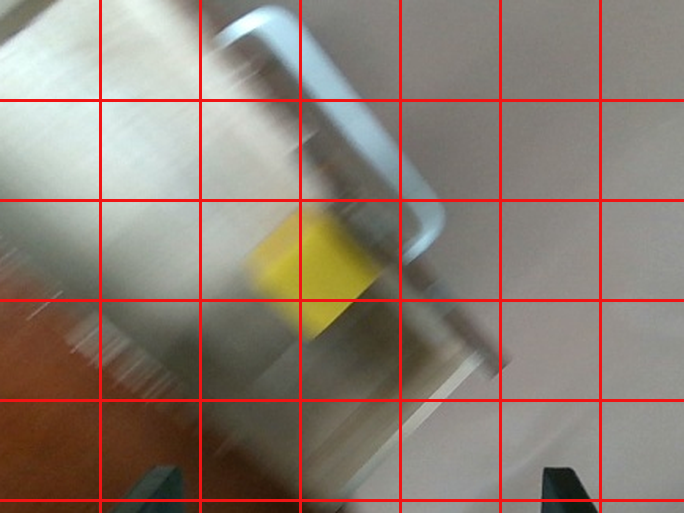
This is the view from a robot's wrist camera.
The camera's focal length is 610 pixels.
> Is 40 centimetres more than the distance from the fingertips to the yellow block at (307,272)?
Yes
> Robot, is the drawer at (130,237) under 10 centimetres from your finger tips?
No
